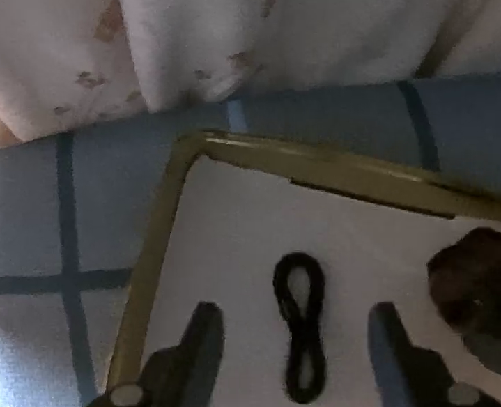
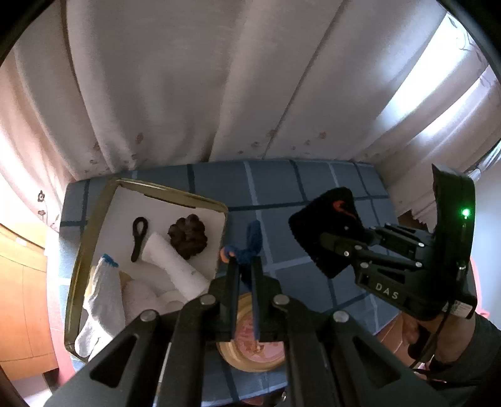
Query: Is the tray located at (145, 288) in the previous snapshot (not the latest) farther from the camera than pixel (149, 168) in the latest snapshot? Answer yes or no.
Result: no
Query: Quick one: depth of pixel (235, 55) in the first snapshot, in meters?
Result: 0.211
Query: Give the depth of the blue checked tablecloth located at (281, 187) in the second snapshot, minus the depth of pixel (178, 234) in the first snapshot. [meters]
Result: 0.147
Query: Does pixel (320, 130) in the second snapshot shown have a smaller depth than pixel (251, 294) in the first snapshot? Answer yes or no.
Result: no
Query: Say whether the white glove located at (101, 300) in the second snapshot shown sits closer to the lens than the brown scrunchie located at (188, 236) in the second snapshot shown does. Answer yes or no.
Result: yes
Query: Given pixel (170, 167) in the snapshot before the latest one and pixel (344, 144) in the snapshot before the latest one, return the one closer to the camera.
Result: pixel (170, 167) in the snapshot before the latest one
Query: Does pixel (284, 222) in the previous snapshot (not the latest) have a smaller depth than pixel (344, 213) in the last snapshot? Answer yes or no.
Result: no
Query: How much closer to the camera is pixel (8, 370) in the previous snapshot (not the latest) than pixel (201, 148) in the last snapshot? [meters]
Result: 0.132
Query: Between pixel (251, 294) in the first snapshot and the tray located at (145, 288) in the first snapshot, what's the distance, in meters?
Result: 0.051
